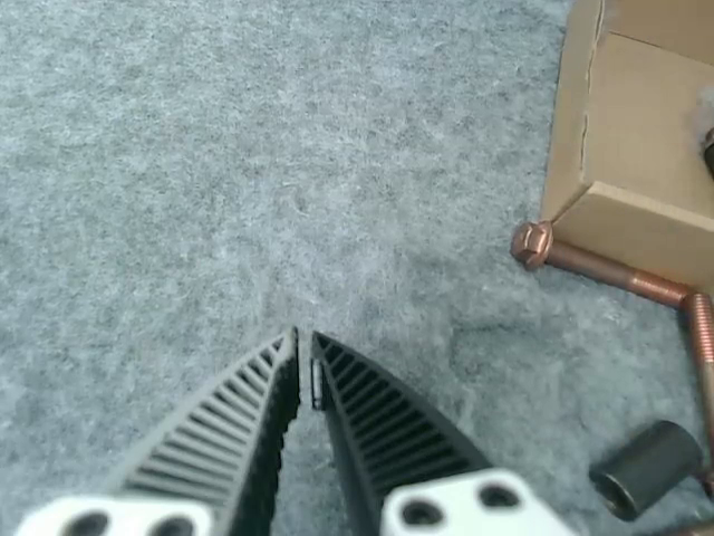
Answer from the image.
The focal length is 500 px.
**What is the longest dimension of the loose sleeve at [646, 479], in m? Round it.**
End to end, the loose sleeve at [646, 479] spans about 0.04m.

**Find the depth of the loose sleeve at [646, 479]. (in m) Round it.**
The loose sleeve at [646, 479] is at a depth of 0.16m.

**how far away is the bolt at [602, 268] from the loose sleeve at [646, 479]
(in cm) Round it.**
Straight-line distance, the loose sleeve at [646, 479] to the bolt at [602, 268]: 8cm.

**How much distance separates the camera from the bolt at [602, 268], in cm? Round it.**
The bolt at [602, 268] is at a depth of 20cm.

